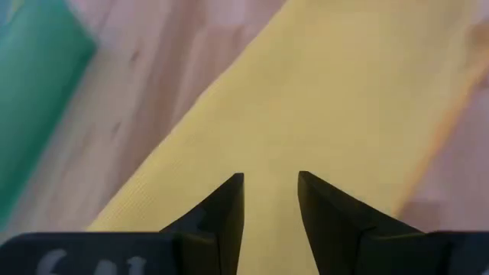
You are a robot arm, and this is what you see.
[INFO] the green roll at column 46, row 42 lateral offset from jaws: Left 18 centimeters.
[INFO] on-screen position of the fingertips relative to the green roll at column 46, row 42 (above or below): Below.
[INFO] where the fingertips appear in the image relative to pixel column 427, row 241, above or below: Above.
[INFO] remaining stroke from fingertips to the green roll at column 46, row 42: 12 centimeters.
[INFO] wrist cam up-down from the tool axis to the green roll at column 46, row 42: Up 6 centimeters.
